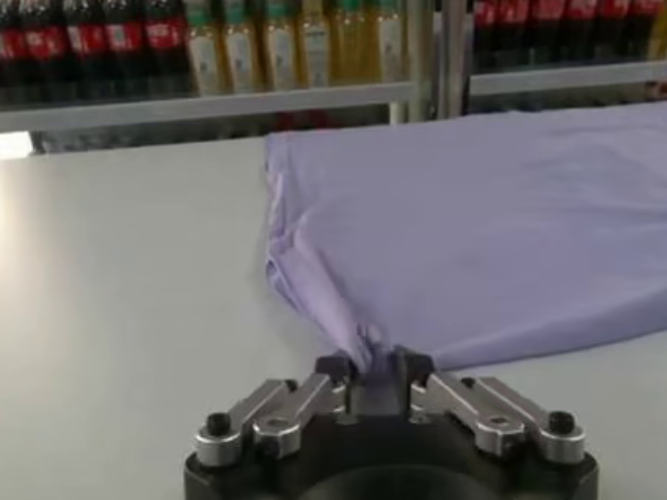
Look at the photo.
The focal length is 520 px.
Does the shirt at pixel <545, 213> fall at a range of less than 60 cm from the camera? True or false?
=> True.
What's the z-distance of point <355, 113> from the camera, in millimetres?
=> The z-distance from the camera to point <355, 113> is 1290 mm.
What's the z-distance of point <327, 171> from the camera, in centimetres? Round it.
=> Point <327, 171> has a depth from the camera of 45 cm.
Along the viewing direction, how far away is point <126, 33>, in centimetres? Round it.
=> From the lens, point <126, 33> is about 95 cm away.
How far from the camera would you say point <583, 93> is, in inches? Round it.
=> Point <583, 93> appears at a camera distance of 53 in.
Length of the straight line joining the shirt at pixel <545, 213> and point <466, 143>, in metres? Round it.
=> Straight-line distance, the shirt at pixel <545, 213> to point <466, 143>: 0.15 m.
